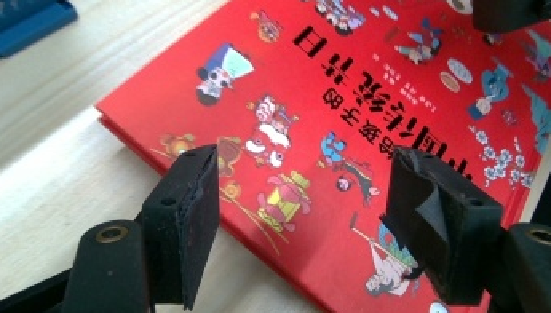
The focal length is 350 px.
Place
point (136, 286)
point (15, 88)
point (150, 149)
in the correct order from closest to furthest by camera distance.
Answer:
point (136, 286), point (150, 149), point (15, 88)

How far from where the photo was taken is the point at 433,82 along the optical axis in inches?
7.09

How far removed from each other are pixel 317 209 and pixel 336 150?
0.028 m

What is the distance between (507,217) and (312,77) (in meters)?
0.118

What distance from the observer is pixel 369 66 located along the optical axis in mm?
170

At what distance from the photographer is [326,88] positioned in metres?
0.158

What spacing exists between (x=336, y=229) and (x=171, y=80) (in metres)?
0.088

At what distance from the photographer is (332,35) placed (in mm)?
169

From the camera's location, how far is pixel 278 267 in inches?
5.07

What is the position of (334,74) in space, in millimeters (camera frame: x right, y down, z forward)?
(28, -39, 162)

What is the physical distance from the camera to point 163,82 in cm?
13.6

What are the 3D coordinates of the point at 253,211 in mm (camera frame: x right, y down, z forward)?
(-8, 21, 131)

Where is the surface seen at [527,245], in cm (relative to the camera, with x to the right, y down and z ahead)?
(4.4, 1.6, 6.0)

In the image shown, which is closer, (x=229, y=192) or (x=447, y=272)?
(x=447, y=272)

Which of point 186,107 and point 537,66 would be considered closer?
point 186,107

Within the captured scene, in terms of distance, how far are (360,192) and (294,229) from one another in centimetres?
3.4

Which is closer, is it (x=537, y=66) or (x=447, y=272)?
(x=447, y=272)

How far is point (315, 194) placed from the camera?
14.0 centimetres

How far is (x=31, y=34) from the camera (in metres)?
0.152

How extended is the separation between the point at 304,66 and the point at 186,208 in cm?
10.6

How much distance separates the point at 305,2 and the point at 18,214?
0.511ft

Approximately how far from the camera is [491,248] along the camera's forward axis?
0.069 m

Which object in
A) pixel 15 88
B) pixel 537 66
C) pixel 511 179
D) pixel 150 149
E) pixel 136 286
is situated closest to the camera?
pixel 136 286
